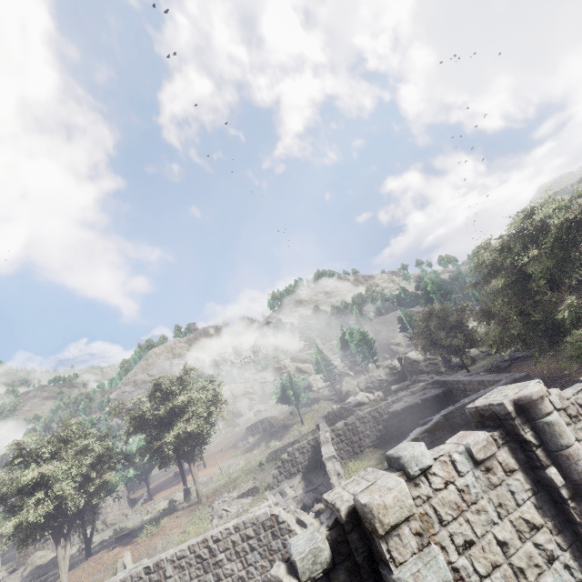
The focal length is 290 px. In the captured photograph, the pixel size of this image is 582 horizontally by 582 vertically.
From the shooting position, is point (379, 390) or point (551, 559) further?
point (379, 390)

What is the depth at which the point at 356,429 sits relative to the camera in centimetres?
2148

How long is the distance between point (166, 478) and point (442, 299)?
64.8 m

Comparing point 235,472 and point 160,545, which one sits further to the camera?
point 235,472

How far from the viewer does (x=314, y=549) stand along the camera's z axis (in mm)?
4973

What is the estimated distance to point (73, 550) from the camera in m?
33.4

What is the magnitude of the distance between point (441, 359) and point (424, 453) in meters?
44.3

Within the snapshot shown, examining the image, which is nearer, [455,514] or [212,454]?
[455,514]

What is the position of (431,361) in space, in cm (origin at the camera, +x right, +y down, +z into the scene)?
(2159, 1083, 4472)

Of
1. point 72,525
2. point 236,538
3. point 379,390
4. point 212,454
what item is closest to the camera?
point 236,538

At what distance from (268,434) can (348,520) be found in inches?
2104

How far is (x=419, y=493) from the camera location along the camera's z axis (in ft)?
18.6

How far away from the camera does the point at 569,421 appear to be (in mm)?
6418

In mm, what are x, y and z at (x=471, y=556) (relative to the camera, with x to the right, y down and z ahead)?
(3308, 4874, 5332)

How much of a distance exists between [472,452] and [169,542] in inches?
891

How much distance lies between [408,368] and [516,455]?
142ft

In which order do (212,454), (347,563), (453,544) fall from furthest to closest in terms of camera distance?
(212,454), (453,544), (347,563)

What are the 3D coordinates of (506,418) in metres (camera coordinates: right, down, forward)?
(4.76, 2.83, 6.44)

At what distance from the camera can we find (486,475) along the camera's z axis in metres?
5.98

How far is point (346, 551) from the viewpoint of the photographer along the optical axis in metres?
5.11

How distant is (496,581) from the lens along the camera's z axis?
5223mm

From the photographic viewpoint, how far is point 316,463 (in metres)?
21.0

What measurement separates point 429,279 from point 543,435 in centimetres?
5612
